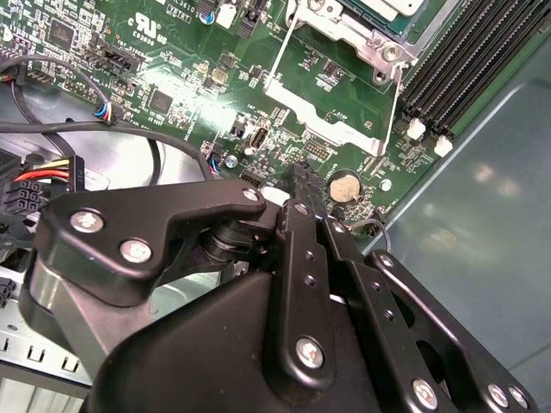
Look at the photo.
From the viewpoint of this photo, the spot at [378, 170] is twenty-two centimetres away.
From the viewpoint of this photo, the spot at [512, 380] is nine centimetres away.
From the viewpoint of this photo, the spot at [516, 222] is fifteen centimetres away.
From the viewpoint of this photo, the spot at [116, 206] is eight centimetres away.
